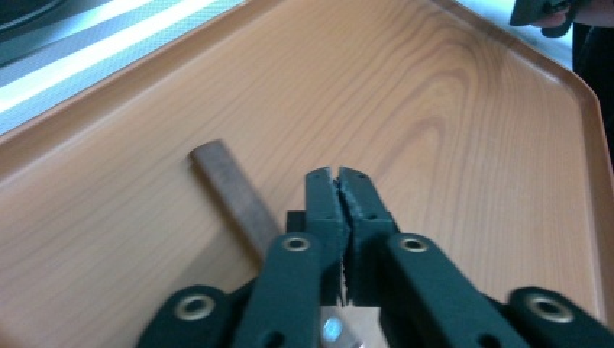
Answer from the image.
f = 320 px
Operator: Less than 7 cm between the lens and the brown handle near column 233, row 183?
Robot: no
